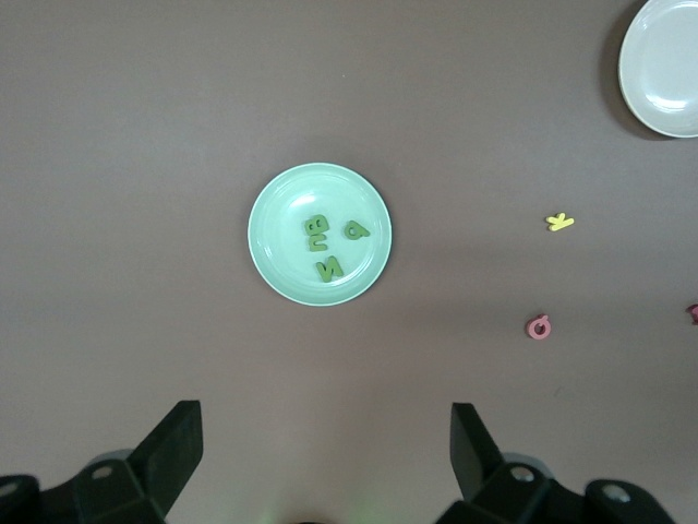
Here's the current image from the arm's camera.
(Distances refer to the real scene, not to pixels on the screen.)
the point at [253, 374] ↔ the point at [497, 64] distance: 56.9 centimetres
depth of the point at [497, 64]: 57.3 centimetres
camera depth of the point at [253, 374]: 64.9 centimetres
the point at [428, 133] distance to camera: 58.8 centimetres
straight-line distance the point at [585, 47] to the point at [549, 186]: 18.9 centimetres
